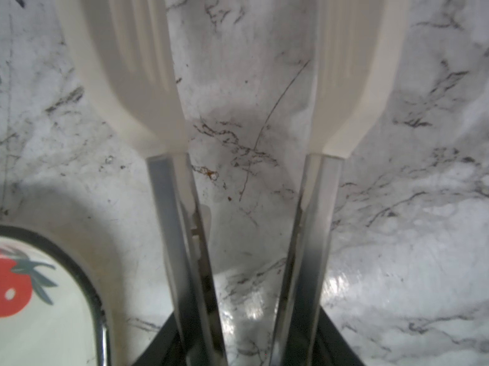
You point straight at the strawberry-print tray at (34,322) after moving 11.3 cm left and 2.6 cm down.
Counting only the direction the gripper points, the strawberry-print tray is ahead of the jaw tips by 0.6 cm.
